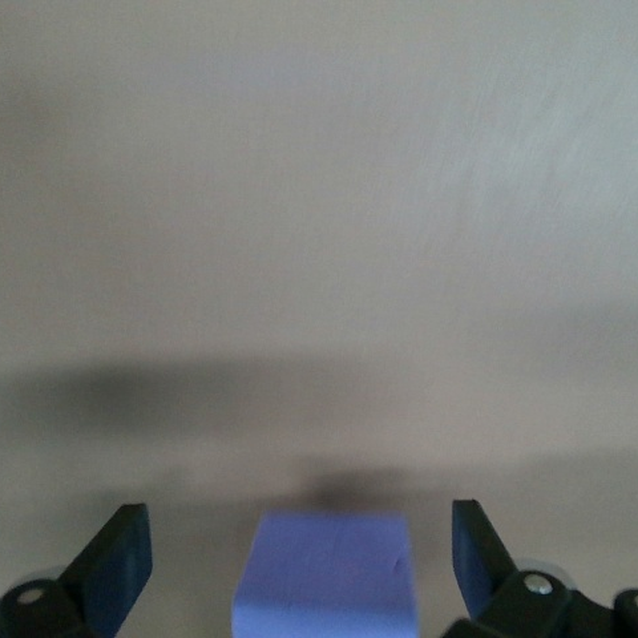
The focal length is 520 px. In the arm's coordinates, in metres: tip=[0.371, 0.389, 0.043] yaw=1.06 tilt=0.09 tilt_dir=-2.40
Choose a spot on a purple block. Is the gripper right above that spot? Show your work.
Purple block: pixel (327, 578)
Going straight down, the gripper lands at: (319, 456)
Error right in the image: about 0.009 m
Error up in the image: about -0.016 m
Image right, in the arm's axes = (cos(yaw), sin(yaw)) = (cos(1.06), sin(1.06)) = (0.489, 0.872)
Image up, in the arm's axes = (-sin(yaw), cos(yaw)) = (-0.872, 0.489)
Move = error right * image right + error up * image up = 0.009 * (0.489, 0.872) + (-0.016) * (-0.872, 0.489) = (0.018, 0.000) m
New position = tip + move = (0.371, 0.389) + (0.018, 0.000) = (0.389, 0.389) m
Length of the move = sqrt(0.018^2 + 0.000^2) = 0.018 m
Lined up (within 0.02 m)? 0.018 < 0.02, so yes
